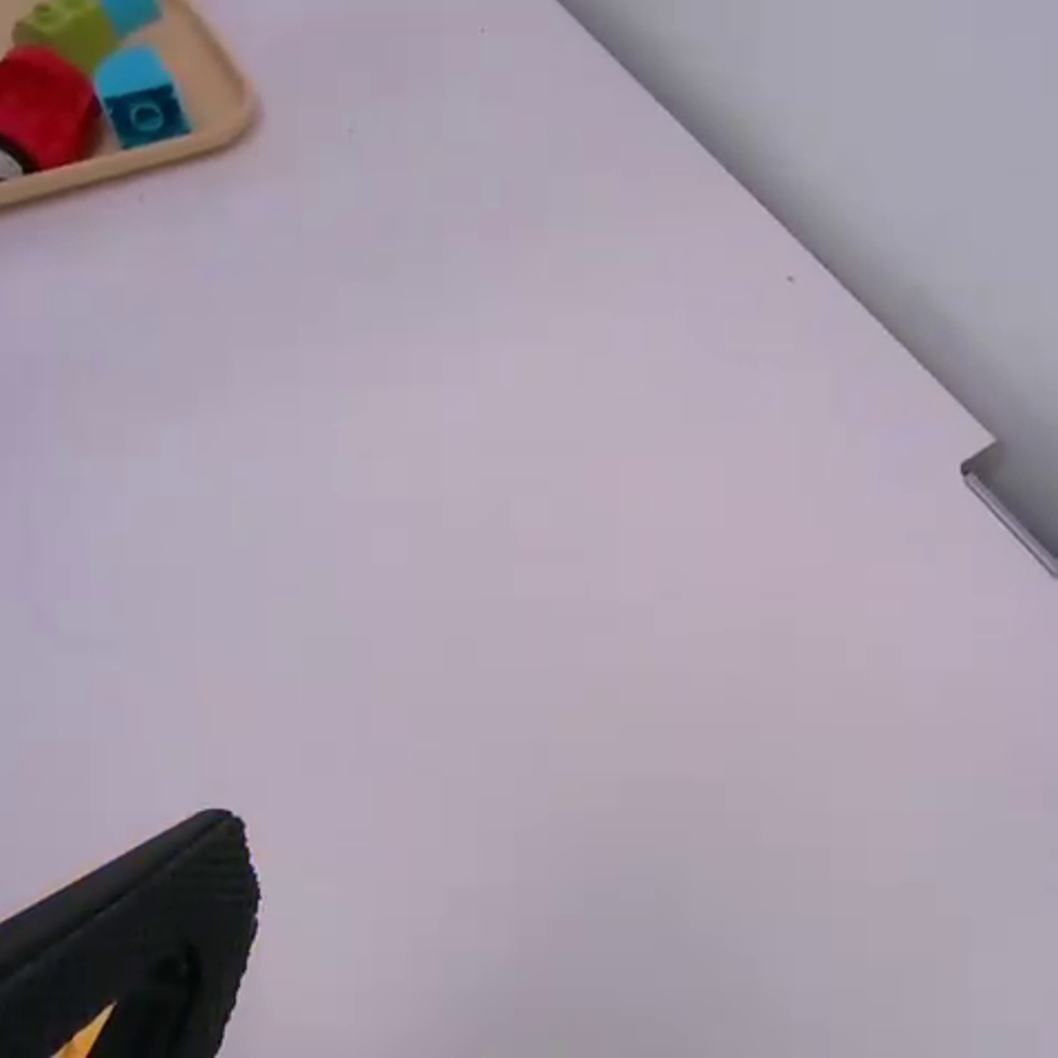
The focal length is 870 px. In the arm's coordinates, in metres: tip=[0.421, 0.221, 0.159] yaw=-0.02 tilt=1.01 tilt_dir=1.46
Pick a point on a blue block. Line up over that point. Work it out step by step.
Blue block: at (137, 93)
Where the gripper would land: (570, 986)
Error right in the picture ≈ -0.212 m
Error up in the picture ≈ 0.346 m
Picture right, in the arm's axes = (cos(yaw), sin(yaw)) = (cos(-0.02), sin(-0.02)) = (1.000, -0.020)
Picture up, in the arm's axes = (-sin(yaw), cos(yaw)) = (0.020, 1.000)
Move = error right × picture right + error up × picture up = -0.212 × (1.000, -0.020) + 0.346 × (0.020, 1.000) = (-0.205, 0.350) m
Goal = tip + move = (0.421, 0.221) + (-0.205, 0.350) = (0.216, 0.571) m
Distance to move = √((-0.205)² + 0.350²) = 0.406 m
Already lined up (within 0.02 m)? 0.406 ≥ 0.02, so no
